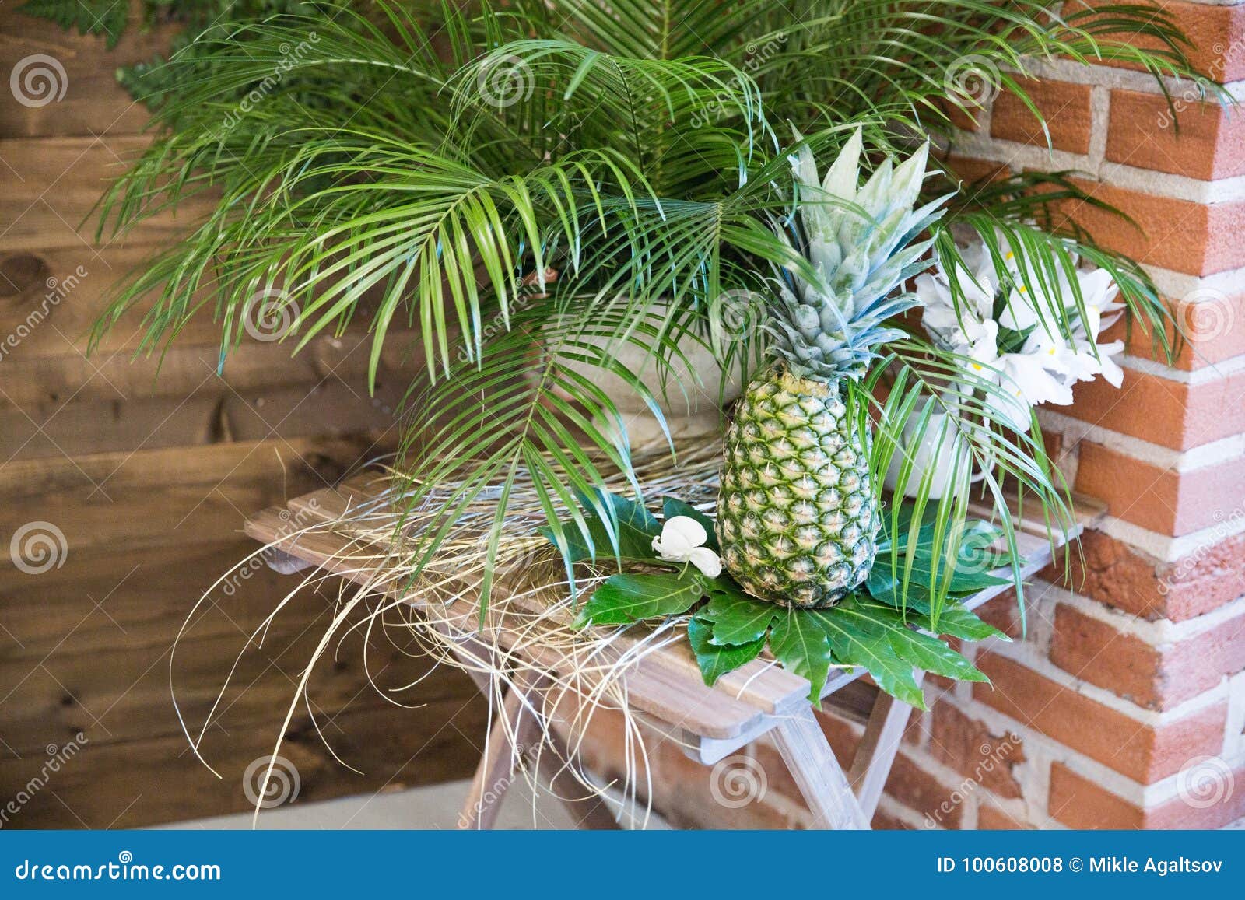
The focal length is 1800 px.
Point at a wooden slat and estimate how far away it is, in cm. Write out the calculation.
Position in the image: (640, 681)
Opposite edges: (252, 516), (755, 721)
Apparent size = √((755 − 252)² + (721 − 516)²) = 543 px
Physical size ≈ 35.3 cm
Depth = focal length × physical size / apparent size = 1800 × 35.3 / 543 = 117.0 cm
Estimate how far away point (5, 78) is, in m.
1.549
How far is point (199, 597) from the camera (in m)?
1.761
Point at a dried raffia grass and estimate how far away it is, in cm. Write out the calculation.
Position in the image: (487, 647)
Opposite edges: (199, 603), (685, 625)
Apparent size = √((685 − 199)² + (625 − 603)²) = 486 px
Physical size ≈ 35.7 cm
Depth = focal length × physical size / apparent size = 1800 × 35.7 / 486 = 132.2 cm
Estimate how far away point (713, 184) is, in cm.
128.9
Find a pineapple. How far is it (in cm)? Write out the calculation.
Position in the image: (807, 377)
Opposite edges: (773, 601), (859, 134)
Apparent size = √((859 − 773)² + (601 − 134)²) = 475 px
Physical size ≈ 31.1 cm
Depth = focal length × physical size / apparent size = 1800 × 31.1 / 475 = 117.9 cm
